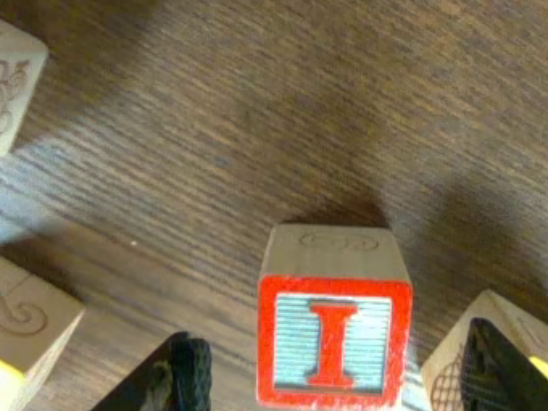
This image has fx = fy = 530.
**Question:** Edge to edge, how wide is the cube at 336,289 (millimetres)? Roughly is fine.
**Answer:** The cube at 336,289 is approximately 29mm in width.

